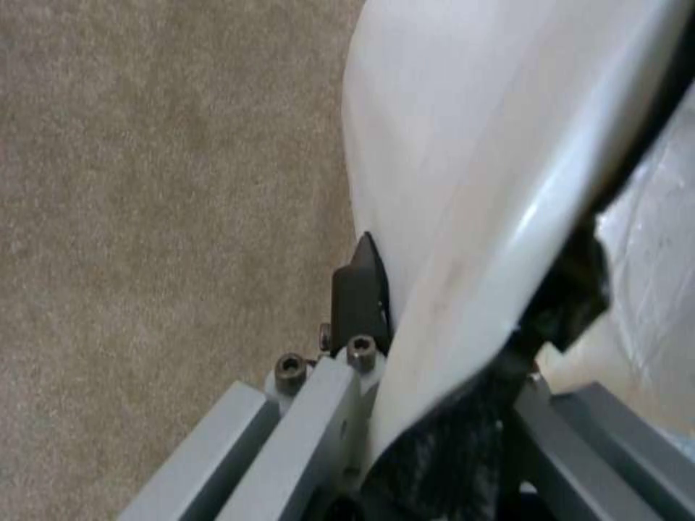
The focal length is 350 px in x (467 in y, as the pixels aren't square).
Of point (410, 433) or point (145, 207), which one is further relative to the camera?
point (145, 207)

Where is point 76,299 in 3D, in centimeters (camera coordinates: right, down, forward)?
(-22.3, 2.5, 28.8)

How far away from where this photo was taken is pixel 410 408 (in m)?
0.078

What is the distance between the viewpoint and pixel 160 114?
0.321 meters

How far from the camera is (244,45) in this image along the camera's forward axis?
1.191ft

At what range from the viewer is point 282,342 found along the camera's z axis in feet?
1.274

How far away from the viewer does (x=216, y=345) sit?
0.350 meters

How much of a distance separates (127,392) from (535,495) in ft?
1.085

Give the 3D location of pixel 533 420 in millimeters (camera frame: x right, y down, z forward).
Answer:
(43, 28, 81)

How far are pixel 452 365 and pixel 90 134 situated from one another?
0.337m

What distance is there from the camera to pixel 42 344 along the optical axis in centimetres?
27.6

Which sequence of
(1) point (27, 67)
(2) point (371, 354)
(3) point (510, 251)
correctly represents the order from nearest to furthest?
(3) point (510, 251) → (2) point (371, 354) → (1) point (27, 67)

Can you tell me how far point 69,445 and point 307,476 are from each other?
0.316 m

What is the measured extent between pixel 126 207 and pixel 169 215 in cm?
3.5

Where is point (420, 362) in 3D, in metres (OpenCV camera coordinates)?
(0.016, 0.017, 0.077)

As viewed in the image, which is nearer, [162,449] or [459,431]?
[459,431]

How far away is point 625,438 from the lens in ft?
0.256

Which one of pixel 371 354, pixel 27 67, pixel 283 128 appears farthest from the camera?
pixel 283 128

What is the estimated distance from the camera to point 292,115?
393 mm

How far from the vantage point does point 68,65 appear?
0.934ft

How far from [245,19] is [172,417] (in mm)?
304

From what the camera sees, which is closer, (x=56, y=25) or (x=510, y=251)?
(x=510, y=251)

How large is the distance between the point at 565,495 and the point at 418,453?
0.030m
